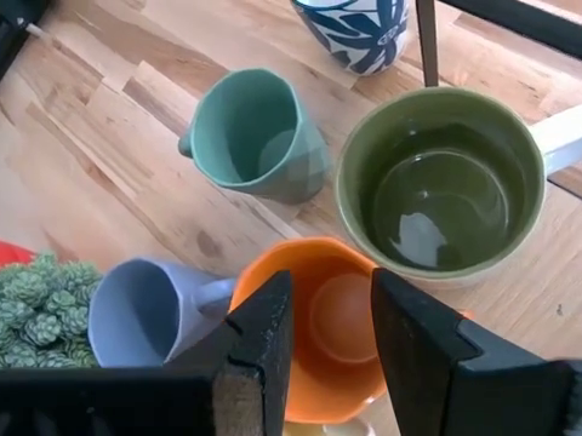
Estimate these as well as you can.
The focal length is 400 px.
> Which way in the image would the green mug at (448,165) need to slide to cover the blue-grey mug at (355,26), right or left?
Left.
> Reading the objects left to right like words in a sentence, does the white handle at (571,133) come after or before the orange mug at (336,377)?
After.
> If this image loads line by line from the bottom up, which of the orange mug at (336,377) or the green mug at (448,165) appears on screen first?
The orange mug.
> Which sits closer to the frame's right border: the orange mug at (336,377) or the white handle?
The white handle.
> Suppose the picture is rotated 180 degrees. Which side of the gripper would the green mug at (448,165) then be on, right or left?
Left.
